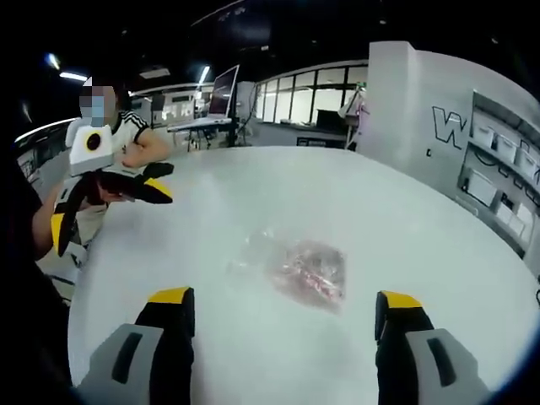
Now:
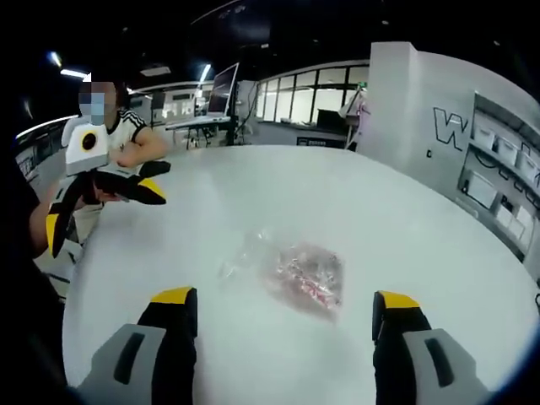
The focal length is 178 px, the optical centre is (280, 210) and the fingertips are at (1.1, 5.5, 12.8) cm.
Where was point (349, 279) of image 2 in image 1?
[352, 273]
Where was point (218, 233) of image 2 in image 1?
[223, 232]
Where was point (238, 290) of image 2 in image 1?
[245, 286]
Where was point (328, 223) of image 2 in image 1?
[330, 221]
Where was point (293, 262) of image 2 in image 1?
[297, 257]
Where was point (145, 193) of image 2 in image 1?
[151, 192]
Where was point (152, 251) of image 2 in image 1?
[157, 251]
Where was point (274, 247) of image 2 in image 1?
[280, 245]
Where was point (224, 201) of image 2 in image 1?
[227, 201]
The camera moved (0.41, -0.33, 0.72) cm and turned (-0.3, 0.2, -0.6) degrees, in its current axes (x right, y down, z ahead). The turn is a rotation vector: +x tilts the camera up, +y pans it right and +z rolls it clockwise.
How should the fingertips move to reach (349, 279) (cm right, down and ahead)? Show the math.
In image 1: (352, 273)
Lens distortion: too large to triangulate
Estimated depth ≈ 18.5 cm
Right of the camera ≈ 8.0 cm
Down from the camera ≈ 8.1 cm
Offset = (right, down, depth) − fingertips = (8.0, 8.1, 18.5) − (1.1, 5.5, 12.8) = (6.9, 2.6, 5.7) cm
Between the fingers? no
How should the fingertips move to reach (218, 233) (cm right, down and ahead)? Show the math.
In image 1: (223, 232)
Lens distortion: small
Without the rotation = (223, 232) rotated by (0.3, -0.2, 0.6) degrees = (222, 230)
Parallax in x = 222 − 218 = 4 px, too small to triangulate
Estimated depth ≈ 23.3 cm
Right of the camera ≈ -8.4 cm
Down from the camera ≈ 3.1 cm
Offset = (right, down, depth) − fingertips = (-8.4, 3.1, 23.3) − (1.1, 5.5, 12.8) = (-9.5, -2.4, 10.5) cm
Between the fingers? no
